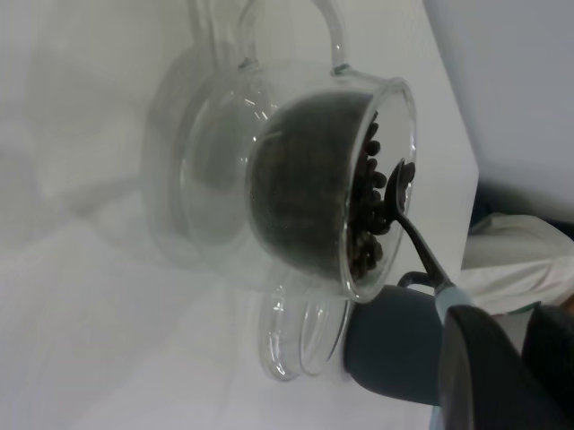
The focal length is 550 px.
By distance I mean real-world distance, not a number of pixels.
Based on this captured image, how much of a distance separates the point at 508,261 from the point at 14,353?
3.601 feet

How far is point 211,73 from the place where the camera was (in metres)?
0.241

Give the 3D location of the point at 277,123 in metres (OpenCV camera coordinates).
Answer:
(-0.006, -0.038, 0.211)

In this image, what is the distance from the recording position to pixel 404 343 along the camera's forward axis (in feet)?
1.426

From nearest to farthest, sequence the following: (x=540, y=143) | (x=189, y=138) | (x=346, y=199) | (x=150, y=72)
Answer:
1. (x=346, y=199)
2. (x=150, y=72)
3. (x=189, y=138)
4. (x=540, y=143)

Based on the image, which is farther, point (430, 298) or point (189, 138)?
point (430, 298)

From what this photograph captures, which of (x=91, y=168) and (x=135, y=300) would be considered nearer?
(x=91, y=168)

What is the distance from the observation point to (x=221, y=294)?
0.925ft

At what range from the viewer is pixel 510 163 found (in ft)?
3.157

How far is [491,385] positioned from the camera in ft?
0.303

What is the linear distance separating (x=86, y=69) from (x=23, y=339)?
91mm

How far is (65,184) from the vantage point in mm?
184

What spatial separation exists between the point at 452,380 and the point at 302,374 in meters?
0.299

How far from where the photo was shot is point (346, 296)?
0.716 ft

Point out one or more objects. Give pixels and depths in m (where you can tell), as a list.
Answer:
- blue spoon (421, 245)
- beans (366, 210): 0.209 m

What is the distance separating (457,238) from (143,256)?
763 mm

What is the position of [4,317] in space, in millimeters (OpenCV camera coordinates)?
(-90, 30, 172)

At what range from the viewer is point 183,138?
9.10 inches
